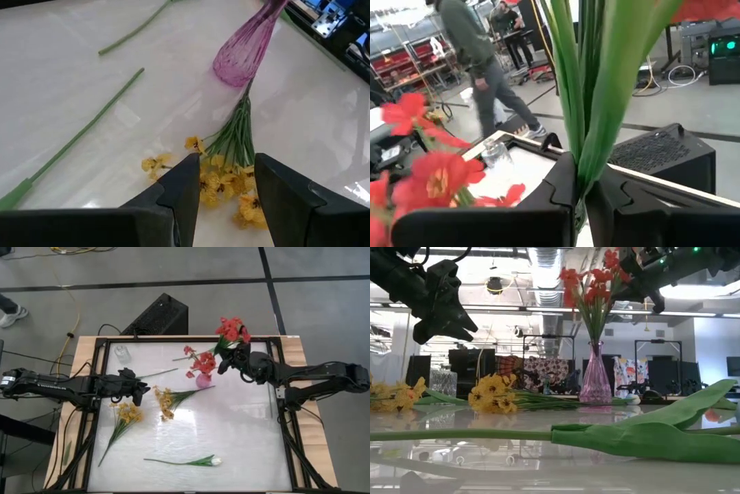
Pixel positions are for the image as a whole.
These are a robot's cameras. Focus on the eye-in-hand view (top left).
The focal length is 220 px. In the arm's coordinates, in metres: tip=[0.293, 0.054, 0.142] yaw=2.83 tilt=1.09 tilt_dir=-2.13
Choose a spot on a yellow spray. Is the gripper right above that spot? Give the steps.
Yellow spray: pixel (225, 185)
Spot straight below the gripper: (156, 230)
Error right in the picture ≈ 0.056 m
Error up in the picture ≈ 0.040 m
Picture right, in the arm's axes = (cos(yaw), sin(yaw)) = (cos(2.83), sin(2.83)) = (-0.952, 0.307)
Picture up, in the arm's axes = (-sin(yaw), cos(yaw)) = (-0.307, -0.952)
Move = error right * picture right + error up * picture up = 0.056 * (-0.952, 0.307) + 0.040 * (-0.307, -0.952) = (-0.066, -0.021) m
Goal = tip + move = (0.293, 0.054) + (-0.066, -0.021) = (0.227, 0.033) m
Length of the move = sqrt((-0.066)^2 + (-0.021)^2) = 0.069 m
Lined up (within 0.02 m)? 0.069 >= 0.02, so no
